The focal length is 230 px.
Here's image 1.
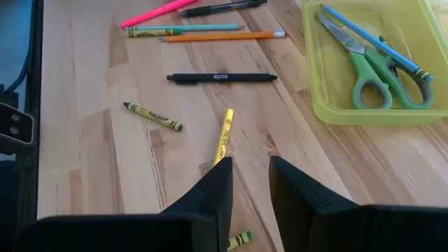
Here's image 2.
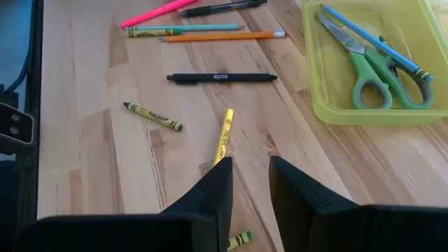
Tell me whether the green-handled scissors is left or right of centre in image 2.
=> right
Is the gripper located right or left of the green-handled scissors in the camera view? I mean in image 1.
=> left
